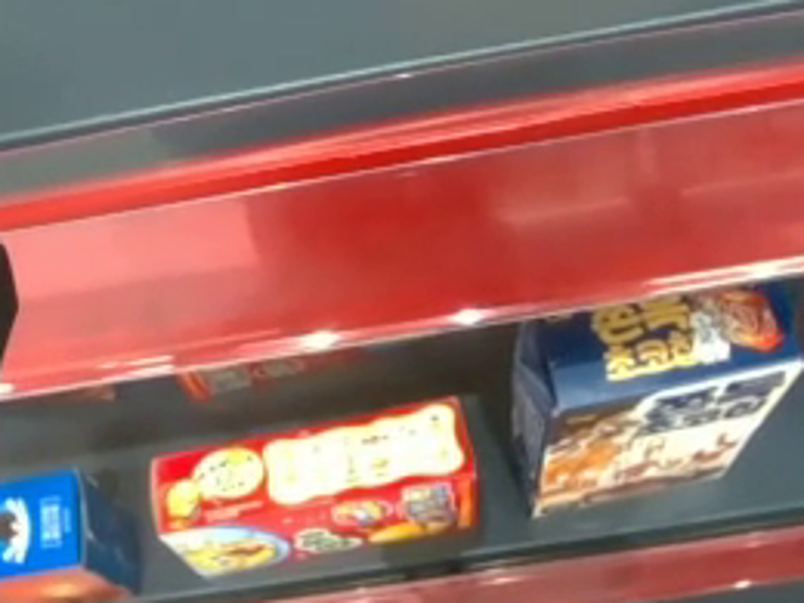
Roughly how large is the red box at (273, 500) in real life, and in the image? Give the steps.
Actual span ≈ 14.4 cm
Endpoints: (159, 523), (475, 460)
Span in the image = √((475 − 159)² + (523 − 460)²) = 322 px
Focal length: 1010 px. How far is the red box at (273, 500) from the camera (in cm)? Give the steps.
Depth = focal length × actual span ÷ span in the image = 1010 × 14.4 ÷ 322 = 45.2 cm
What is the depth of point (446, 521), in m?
0.48
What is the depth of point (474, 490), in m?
0.46
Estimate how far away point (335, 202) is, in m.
0.16
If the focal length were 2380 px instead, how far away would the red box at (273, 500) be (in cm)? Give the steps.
Depth = focal length × actual span ÷ span in the image = 2380 × 14.4 ÷ 322 = 106.4 cm
